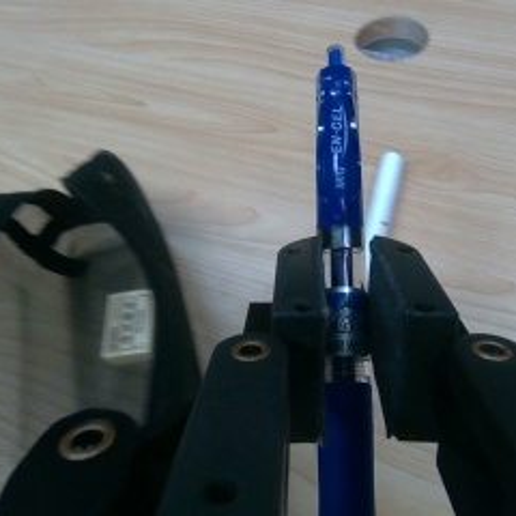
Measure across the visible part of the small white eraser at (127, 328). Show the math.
Real size ≈ 3.3 cm
Edges: (127, 293), (127, 362)
Size in pixels = 362 - 293 = 69 px
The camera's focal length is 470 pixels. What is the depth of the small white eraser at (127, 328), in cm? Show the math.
Depth = focal length × real size / size in pixels = 470 × 3.3 / 69 = 22.5 cm
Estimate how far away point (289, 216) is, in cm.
25.3
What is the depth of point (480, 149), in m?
0.260
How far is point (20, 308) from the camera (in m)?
0.243
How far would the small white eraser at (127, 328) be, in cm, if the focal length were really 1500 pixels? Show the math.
Depth = focal length × real size / size in pixels = 1500 × 3.3 / 69 = 71.7 cm
